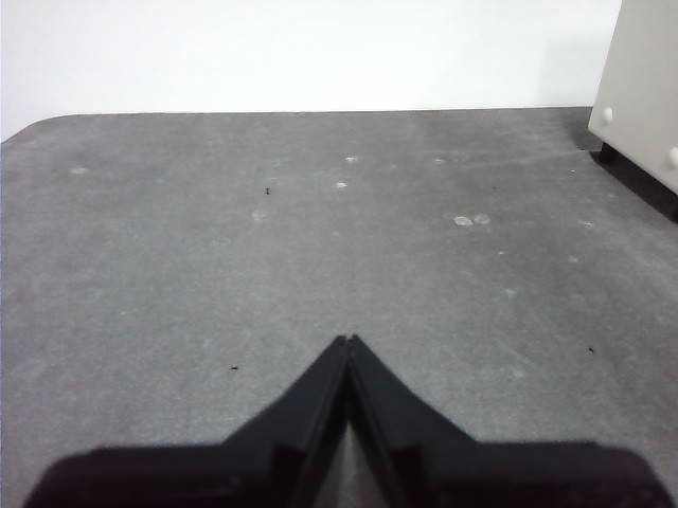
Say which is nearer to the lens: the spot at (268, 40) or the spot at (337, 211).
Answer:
The spot at (337, 211).
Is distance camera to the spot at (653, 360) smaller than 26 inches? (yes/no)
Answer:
Yes.
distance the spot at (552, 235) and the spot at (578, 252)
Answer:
1.2 inches.
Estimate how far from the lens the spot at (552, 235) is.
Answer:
16.5 inches.
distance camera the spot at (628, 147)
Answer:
19.4 inches.
